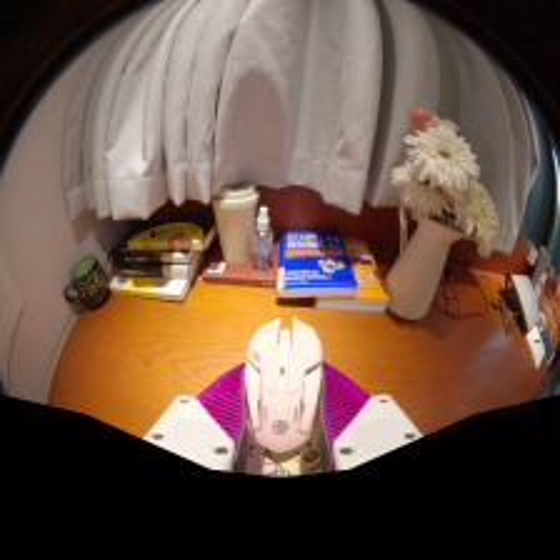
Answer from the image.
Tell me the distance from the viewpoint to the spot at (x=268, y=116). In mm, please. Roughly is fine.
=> It's roughly 289 mm from the lens.
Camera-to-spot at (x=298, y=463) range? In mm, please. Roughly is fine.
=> The depth is 204 mm.
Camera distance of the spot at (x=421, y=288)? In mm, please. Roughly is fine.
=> It's about 354 mm away.
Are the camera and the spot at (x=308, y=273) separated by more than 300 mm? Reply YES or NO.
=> YES
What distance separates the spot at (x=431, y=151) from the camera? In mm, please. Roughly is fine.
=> About 190 mm.
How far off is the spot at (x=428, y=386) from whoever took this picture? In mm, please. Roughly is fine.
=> The depth is 283 mm.
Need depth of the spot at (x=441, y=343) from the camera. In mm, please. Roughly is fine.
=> Somewhere near 349 mm.
